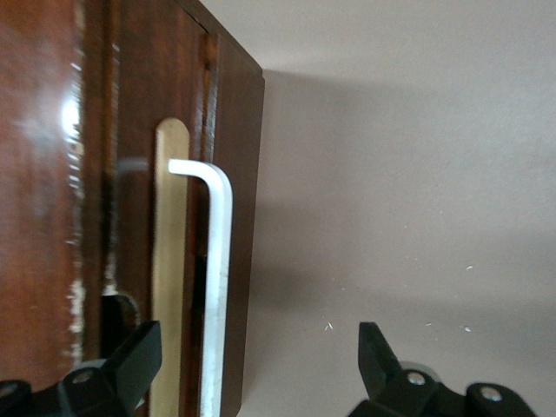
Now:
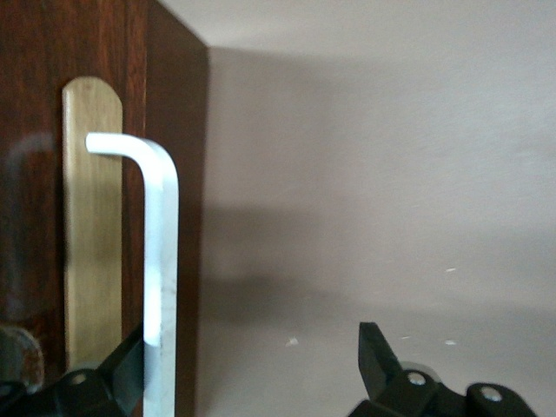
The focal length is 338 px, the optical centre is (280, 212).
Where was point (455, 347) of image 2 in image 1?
[473, 333]
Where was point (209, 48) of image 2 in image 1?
[265, 71]
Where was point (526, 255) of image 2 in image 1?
[536, 256]
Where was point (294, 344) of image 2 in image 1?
[331, 328]
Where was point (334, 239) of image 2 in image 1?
[367, 238]
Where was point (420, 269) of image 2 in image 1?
[443, 266]
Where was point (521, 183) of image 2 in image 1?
[533, 194]
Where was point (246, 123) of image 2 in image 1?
[293, 137]
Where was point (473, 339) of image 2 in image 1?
[487, 327]
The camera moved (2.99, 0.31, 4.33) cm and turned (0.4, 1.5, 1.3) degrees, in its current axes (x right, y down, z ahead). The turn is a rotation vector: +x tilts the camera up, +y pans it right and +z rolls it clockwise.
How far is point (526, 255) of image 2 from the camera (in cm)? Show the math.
Same point in image 1: (536, 256)
Lens distortion: small
Without the rotation = (536, 256) rotated by (-0.4, -1.5, -1.3) degrees = (523, 252)
Disparity in x = 523 - 526 = -3 px, too small to triangulate
Estimated depth ≈ 23.3 cm
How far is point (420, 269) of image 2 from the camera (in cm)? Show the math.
Same point in image 1: (443, 266)
Lens distortion: small
Without the rotation = (443, 266) rotated by (-0.4, -1.5, -1.3) degrees = (434, 264)
Disparity in x = 434 - 420 = 14 px
Pixels from centre = 434 - 280 = 154 px
Depth = (focal length × move right - pixels from centre × move ahead) / disparity = (338 × 2.99 - 154 × 4.33) / 14 = (1010.62 - 666.82) / 14 = 343.8 / 14 = 24.6 cm
